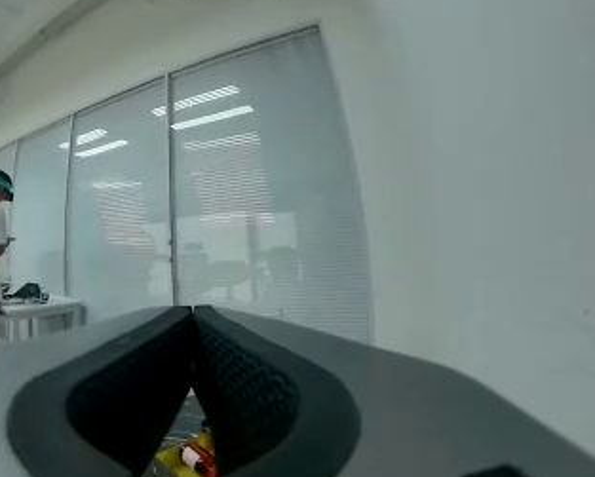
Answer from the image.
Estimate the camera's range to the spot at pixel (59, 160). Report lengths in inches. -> 73 inches
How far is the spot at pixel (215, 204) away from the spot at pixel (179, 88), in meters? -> 0.87 meters
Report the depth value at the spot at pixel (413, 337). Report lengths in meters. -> 1.40 meters
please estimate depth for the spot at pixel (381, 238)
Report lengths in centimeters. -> 144 centimeters
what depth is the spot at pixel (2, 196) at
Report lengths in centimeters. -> 126 centimeters
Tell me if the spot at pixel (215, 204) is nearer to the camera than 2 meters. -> yes
